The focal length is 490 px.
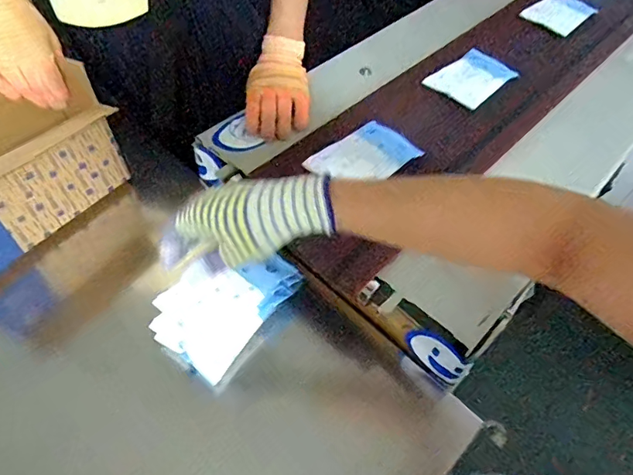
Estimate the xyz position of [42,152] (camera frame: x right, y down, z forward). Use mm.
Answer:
(-311, -97, 558)

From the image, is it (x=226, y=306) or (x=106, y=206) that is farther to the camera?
(x=106, y=206)

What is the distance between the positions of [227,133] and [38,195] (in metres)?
0.234

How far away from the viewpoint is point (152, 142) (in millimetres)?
694

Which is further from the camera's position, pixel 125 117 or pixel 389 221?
pixel 125 117

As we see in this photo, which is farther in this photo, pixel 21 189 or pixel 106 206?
pixel 106 206

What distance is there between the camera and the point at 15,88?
56.9 centimetres

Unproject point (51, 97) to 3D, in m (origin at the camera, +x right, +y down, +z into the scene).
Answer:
(-0.320, -0.169, 0.592)

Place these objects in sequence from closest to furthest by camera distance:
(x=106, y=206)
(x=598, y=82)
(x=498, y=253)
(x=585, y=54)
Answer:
(x=498, y=253) < (x=106, y=206) < (x=585, y=54) < (x=598, y=82)

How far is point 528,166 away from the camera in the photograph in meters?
1.571

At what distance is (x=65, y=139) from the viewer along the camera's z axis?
572mm

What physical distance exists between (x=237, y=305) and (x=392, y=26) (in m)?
0.781

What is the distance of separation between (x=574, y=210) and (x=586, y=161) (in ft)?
4.156

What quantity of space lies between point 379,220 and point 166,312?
0.254m

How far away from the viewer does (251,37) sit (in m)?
0.681

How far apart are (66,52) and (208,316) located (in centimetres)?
39.3

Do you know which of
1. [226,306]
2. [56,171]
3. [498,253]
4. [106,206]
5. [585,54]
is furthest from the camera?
[585,54]

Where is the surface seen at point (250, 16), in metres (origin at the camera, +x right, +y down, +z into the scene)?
(-0.090, -0.300, 0.666)

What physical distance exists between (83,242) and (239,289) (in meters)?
0.261

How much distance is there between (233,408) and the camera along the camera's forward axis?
2.199 feet

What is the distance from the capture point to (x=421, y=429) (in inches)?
24.09

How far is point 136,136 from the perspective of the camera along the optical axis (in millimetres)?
686

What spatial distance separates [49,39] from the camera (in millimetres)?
568
